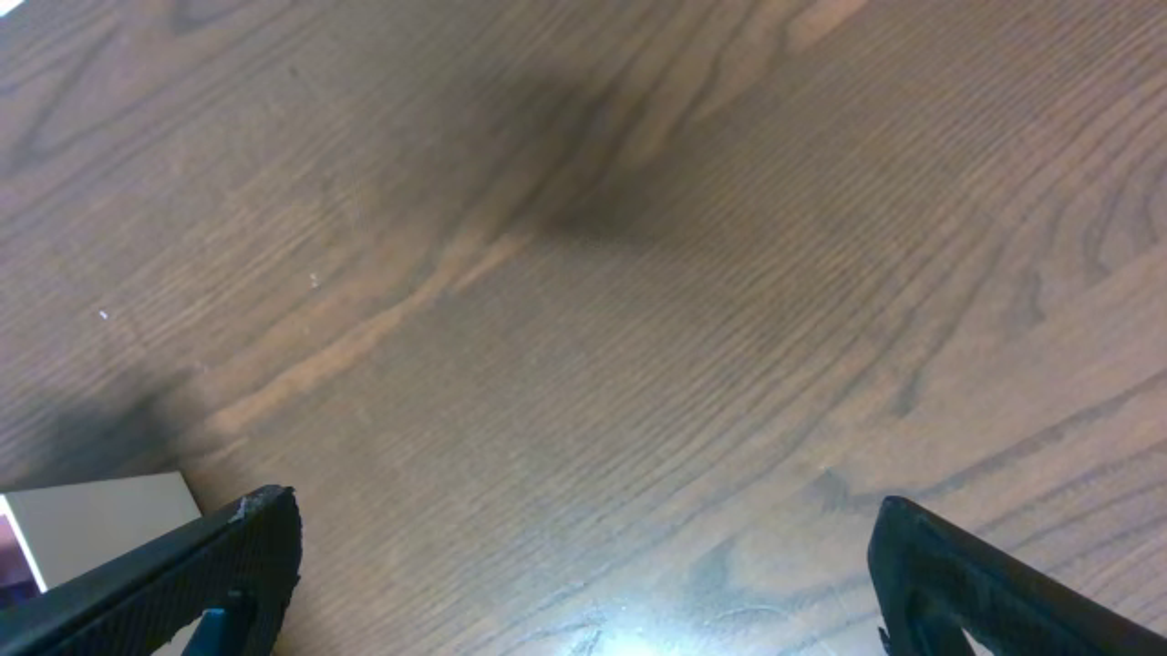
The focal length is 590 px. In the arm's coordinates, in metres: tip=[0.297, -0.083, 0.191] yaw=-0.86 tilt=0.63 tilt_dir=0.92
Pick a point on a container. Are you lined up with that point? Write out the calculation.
Container: at (92, 520)
Spot straight below the gripper: (640, 471)
Offset right in the picture ≈ -0.240 m
Offset up in the picture ≈ -0.021 m
Picture right, in the arm's axes = (cos(yaw), sin(yaw)) = (cos(-0.86), sin(-0.86)) = (0.652, -0.758)
Picture up, in the arm's axes = (-sin(yaw), cos(yaw)) = (0.758, 0.652)
Move = offset right × picture right + offset up × picture up = -0.240 × (0.652, -0.758) + (-0.021) × (0.758, 0.652) = (-0.172, 0.168) m
Goal = tip + move = (0.297, -0.083) + (-0.172, 0.168) = (0.125, 0.085) m
Length of the move = √((-0.172)² + 0.168²) = 0.240 m
Lined up (within 0.02 m)? 0.240 ≥ 0.02, so no
